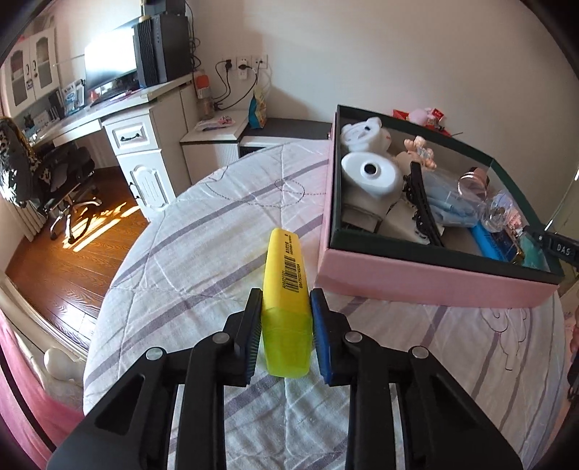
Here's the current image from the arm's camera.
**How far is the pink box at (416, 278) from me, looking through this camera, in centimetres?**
11.8 cm.

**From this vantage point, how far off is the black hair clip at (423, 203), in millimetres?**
148 mm.

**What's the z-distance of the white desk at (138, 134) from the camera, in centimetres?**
71.9 cm.

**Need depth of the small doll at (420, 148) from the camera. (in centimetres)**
21.6 cm.

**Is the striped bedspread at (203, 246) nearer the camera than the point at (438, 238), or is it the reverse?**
The point at (438, 238).

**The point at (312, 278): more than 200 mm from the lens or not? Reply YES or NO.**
NO.

